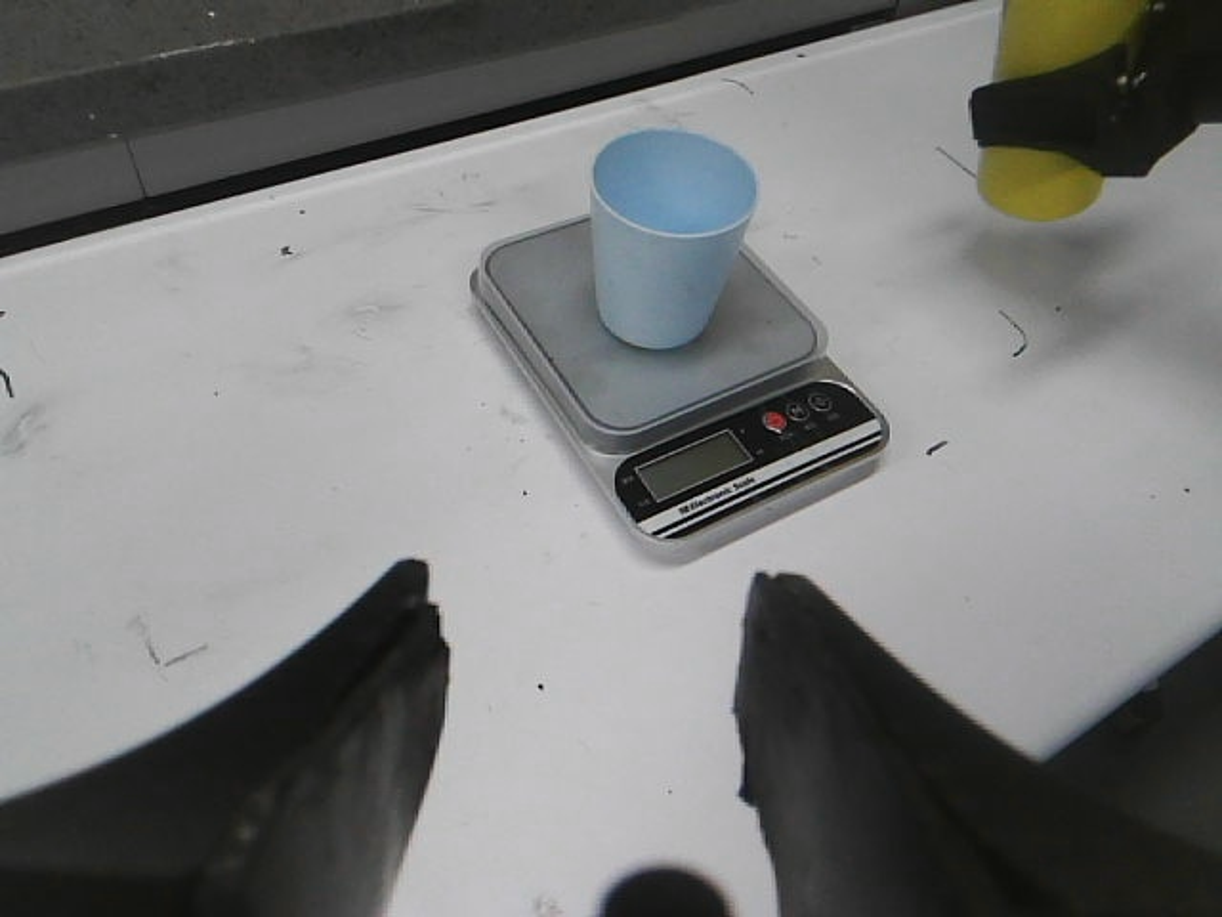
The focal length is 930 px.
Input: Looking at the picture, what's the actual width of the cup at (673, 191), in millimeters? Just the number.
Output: 66
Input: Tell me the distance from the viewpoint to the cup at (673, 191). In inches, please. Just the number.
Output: 17.8
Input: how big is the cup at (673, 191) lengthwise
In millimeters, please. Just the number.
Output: 100
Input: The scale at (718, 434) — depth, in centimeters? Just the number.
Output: 44.8
